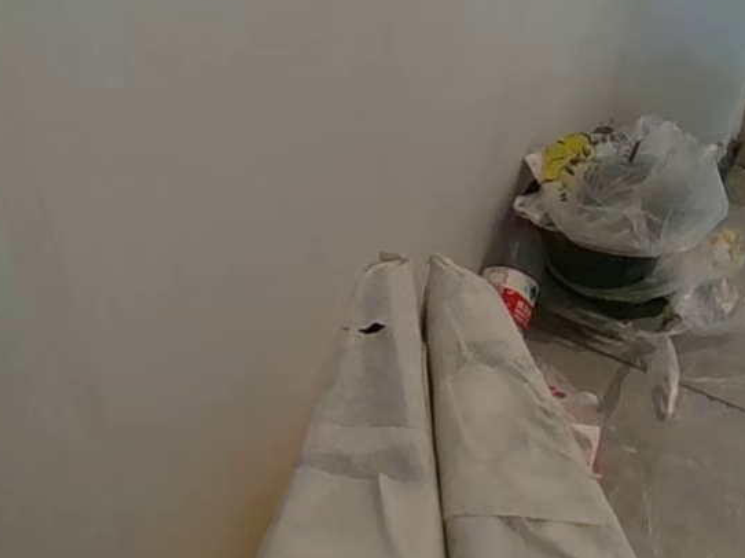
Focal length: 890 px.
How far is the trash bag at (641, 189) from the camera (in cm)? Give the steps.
Actual size ~ 20.3 cm
Opposite edges: (527, 217), (718, 171)
Size in the image = sqrt((718 - 527)**2 + (217 - 171)**2) = 196 px
Distance = focal length * actual size / size in the image = 890 * 20.3 / 196 = 92.2 cm
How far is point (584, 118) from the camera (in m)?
1.134
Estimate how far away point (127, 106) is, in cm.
37.7
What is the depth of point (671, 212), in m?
0.885
